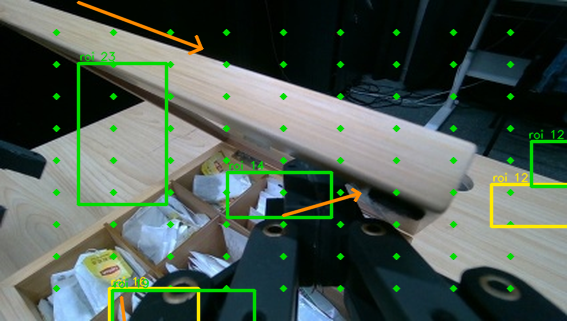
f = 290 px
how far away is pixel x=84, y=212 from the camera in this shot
0.36 metres
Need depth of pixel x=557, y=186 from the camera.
0.40 metres
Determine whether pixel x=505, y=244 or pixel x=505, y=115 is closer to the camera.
pixel x=505, y=244
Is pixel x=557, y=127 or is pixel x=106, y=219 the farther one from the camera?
pixel x=557, y=127
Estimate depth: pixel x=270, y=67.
1.74 metres
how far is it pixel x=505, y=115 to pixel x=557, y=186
1.16 metres
